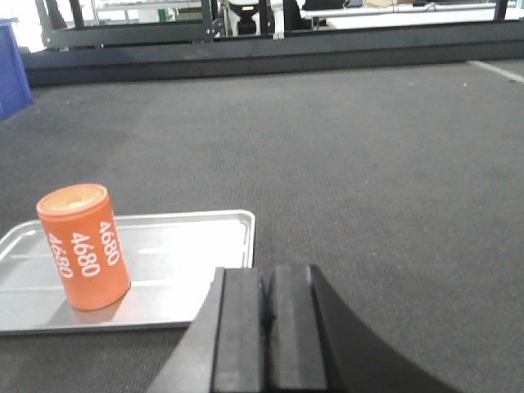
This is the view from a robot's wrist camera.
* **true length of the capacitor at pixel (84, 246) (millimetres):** 93
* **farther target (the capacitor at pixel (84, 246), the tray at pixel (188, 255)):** tray
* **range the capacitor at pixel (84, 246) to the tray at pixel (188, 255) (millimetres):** 96
